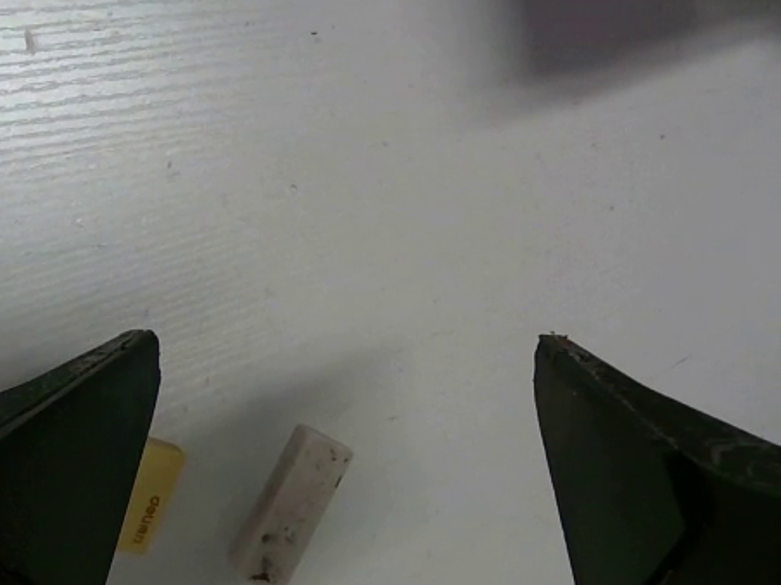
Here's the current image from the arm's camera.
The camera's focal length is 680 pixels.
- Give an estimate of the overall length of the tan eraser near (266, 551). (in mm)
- 54 mm
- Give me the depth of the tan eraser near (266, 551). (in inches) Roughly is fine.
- 9 in
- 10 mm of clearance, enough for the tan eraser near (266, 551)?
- no
